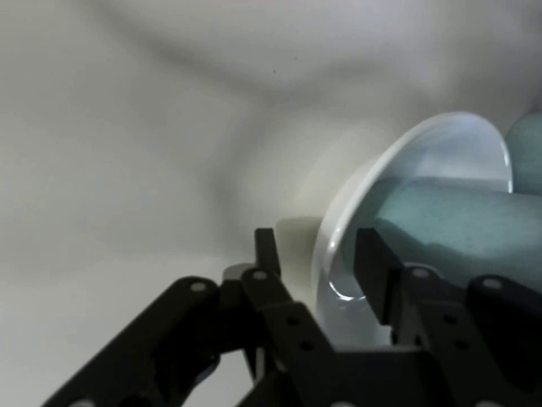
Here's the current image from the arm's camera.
Operator: How far back from the lens is the spot at x=426, y=342? I need it in cm.
Robot: Roughly 9.6 cm.
Operator: How far apart are the spot at x=200, y=293 and the spot at x=426, y=342 in real space, point to point? I need it in cm.
Robot: Roughly 5.8 cm.
Operator: the spot at x=88, y=347 vs the spot at x=26, y=43, which is further away
Robot: It would be the spot at x=88, y=347.
Operator: How far into the scene is the spot at x=136, y=182, counting from the camera? I need it in cm.
Robot: It's roughly 13.9 cm from the lens.
Operator: How much farther away does the spot at x=200, y=293 sit than the spot at x=451, y=364? I need it in cm.
Robot: Just about 3.1 cm.
